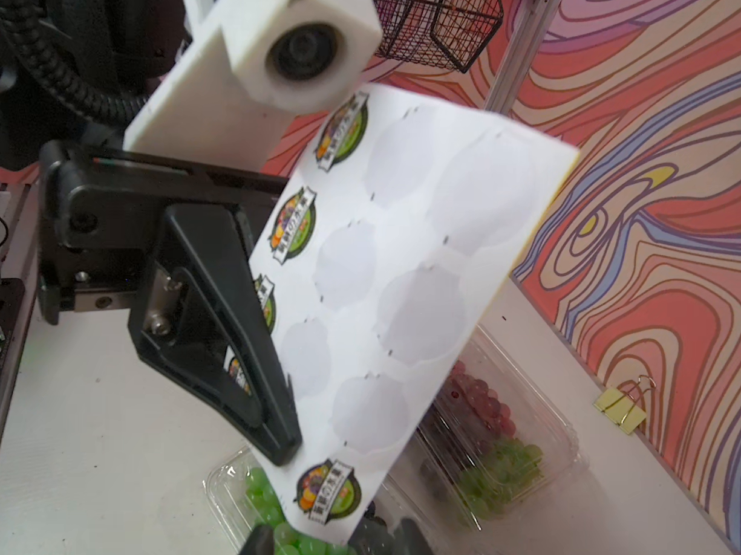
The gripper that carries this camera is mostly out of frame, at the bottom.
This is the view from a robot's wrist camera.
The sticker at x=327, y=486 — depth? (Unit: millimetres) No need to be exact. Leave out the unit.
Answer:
121
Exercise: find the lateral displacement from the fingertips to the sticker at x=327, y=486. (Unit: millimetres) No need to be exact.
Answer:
left 4
